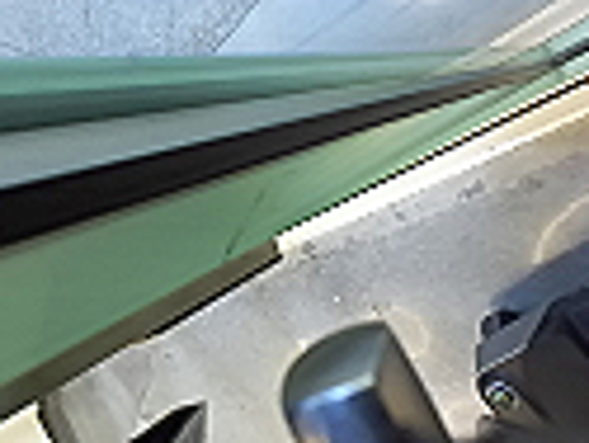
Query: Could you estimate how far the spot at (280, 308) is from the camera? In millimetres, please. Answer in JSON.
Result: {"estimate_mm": 1525}
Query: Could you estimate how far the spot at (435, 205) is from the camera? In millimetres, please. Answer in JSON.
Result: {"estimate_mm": 1062}
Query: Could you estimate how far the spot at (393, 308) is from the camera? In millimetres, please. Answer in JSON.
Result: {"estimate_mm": 1235}
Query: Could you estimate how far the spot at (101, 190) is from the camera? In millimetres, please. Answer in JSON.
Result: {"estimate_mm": 137}
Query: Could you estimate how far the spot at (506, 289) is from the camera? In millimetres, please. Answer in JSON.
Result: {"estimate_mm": 1024}
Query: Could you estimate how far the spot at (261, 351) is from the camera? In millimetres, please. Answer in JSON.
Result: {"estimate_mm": 1661}
